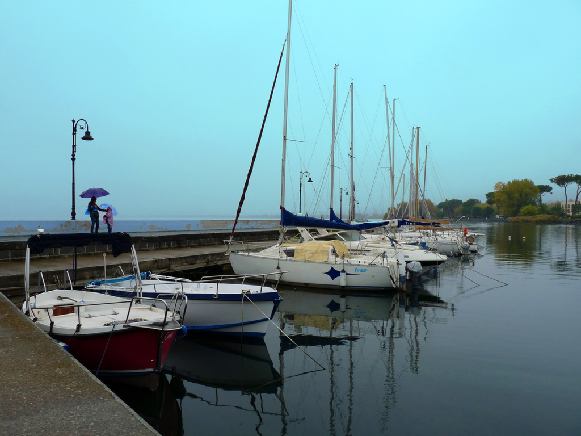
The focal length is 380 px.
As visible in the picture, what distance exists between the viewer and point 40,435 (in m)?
3.06

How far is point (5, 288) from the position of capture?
10.0 m

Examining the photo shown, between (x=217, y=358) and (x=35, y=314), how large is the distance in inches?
138

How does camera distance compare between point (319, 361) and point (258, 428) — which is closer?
point (258, 428)

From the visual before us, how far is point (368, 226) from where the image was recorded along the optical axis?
17.4 metres

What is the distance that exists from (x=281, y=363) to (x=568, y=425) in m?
4.78

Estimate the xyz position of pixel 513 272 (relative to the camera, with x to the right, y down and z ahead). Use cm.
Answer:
(1188, 289, 2017)

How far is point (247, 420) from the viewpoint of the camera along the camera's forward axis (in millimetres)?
5527

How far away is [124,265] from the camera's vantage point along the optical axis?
13523mm

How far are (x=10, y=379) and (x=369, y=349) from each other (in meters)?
6.63

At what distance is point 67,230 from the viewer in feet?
58.2

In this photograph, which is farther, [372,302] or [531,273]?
[531,273]

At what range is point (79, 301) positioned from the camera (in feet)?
24.7

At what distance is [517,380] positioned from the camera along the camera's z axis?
22.3 ft

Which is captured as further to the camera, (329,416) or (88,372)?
(329,416)

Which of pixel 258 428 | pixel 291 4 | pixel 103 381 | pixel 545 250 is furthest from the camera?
pixel 545 250

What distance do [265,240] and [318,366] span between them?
2053 cm

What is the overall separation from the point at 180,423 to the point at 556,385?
637 centimetres

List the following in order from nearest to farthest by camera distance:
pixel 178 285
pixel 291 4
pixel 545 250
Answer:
pixel 178 285
pixel 291 4
pixel 545 250

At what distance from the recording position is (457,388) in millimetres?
6449

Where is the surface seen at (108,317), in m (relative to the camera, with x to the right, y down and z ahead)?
(-3.28, 1.79, 6.82)

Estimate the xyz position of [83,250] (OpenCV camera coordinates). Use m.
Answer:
(-8.18, 1.29, 14.91)

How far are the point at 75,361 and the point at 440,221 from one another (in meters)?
34.1
